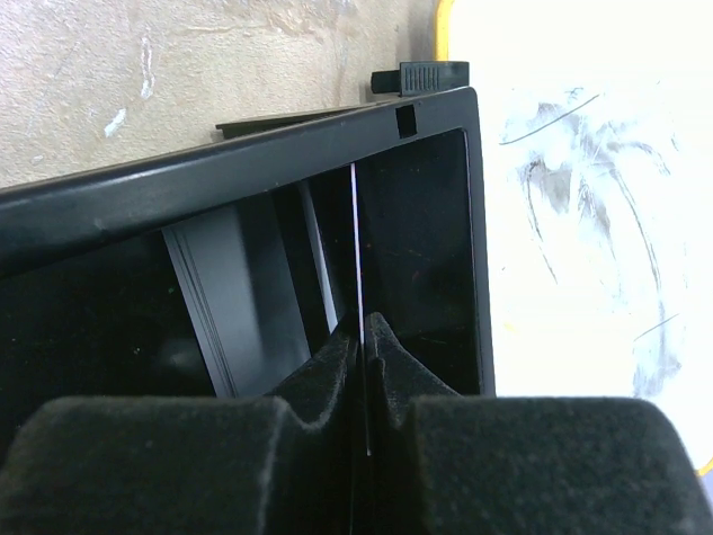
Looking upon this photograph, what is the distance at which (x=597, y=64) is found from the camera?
206 mm

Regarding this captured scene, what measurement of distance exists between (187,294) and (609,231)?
0.694 ft

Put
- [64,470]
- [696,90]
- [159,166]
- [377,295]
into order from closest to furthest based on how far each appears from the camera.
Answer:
1. [64,470]
2. [159,166]
3. [377,295]
4. [696,90]

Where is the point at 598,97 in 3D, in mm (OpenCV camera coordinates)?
(117, -82, 211)

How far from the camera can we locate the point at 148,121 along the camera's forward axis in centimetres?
13.6

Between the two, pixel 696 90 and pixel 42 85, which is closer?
pixel 42 85

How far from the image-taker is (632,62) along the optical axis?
0.210 meters

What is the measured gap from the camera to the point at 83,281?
117mm

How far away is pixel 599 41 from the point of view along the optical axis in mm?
204

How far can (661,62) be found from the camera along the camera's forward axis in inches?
8.42

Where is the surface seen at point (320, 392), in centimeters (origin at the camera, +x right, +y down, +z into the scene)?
(-0.7, 2.3, 8.1)

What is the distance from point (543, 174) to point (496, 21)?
0.073 meters

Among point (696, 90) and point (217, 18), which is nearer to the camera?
point (217, 18)

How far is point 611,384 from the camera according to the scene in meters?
0.260

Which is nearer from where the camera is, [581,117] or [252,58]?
[252,58]

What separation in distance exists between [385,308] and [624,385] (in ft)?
0.604

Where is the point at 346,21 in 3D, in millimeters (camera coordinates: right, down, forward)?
(-4, -103, 186)

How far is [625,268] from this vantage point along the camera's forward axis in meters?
0.240

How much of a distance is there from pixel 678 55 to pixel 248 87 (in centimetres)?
21.1

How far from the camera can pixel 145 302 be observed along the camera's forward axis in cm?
13.0

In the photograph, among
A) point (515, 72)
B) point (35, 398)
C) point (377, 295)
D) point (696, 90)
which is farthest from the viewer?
point (696, 90)

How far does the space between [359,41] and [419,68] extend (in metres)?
0.034

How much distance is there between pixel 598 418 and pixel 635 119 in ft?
0.781
